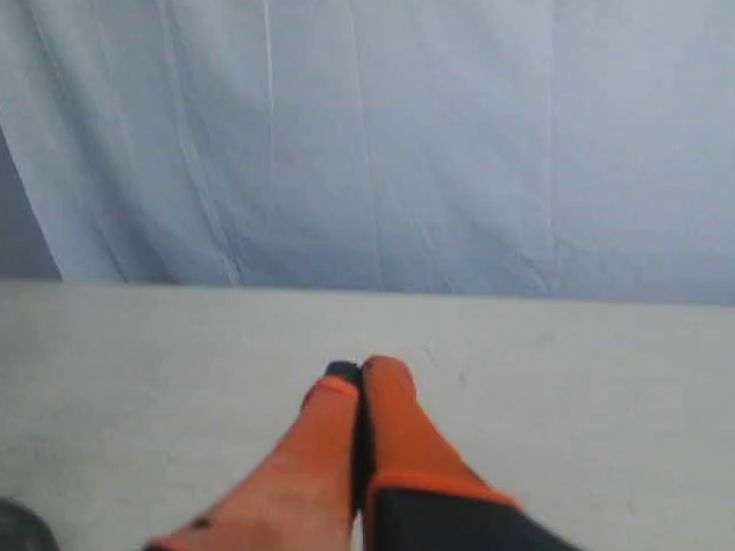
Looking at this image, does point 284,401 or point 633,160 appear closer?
point 284,401

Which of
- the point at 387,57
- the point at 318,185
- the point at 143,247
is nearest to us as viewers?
the point at 387,57

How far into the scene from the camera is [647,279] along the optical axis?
751 mm

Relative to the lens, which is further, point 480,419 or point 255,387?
point 255,387

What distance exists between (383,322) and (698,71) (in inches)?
17.85

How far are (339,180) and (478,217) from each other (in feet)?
0.68

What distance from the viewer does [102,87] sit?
88.1 centimetres

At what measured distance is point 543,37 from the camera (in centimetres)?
66.9

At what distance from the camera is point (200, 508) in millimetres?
426

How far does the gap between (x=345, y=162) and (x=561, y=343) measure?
1.272 ft

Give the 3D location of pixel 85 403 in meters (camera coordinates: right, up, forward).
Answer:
(-0.275, -0.125, 0.569)

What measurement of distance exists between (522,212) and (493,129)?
11.7 cm

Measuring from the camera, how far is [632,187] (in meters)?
0.71

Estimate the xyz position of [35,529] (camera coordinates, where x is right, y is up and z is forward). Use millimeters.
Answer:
(-226, -173, 400)

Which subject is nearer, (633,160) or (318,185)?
(633,160)

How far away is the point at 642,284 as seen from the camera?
2.474 feet

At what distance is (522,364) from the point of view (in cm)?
57.3

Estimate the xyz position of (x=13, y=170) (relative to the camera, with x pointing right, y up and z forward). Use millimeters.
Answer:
(-619, 184, 1001)

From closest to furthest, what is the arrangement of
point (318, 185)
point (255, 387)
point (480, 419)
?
1. point (480, 419)
2. point (255, 387)
3. point (318, 185)

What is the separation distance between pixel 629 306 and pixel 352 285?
39.1 centimetres

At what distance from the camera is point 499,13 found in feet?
2.20

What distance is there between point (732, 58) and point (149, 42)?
0.75 meters

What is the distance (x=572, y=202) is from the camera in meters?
0.74
